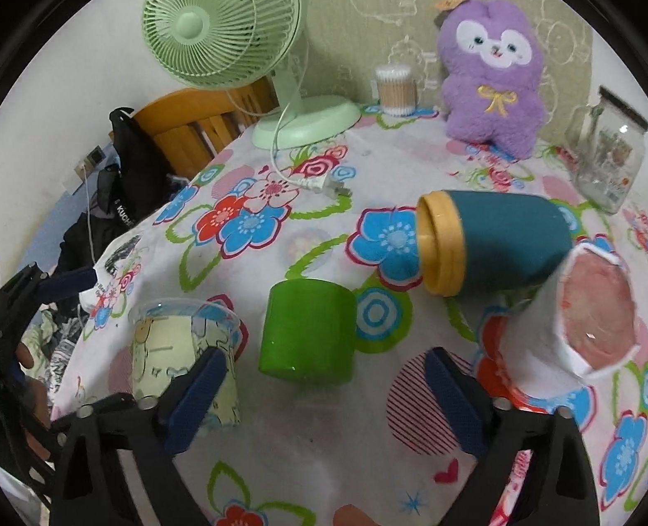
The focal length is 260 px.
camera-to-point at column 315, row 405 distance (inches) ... 5.2
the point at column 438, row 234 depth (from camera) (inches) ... 4.8
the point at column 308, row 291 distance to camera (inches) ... 4.9
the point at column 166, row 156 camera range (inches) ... 28.4
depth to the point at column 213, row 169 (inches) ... 13.4
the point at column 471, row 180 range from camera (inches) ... 8.3
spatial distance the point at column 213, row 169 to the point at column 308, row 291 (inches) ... 12.2
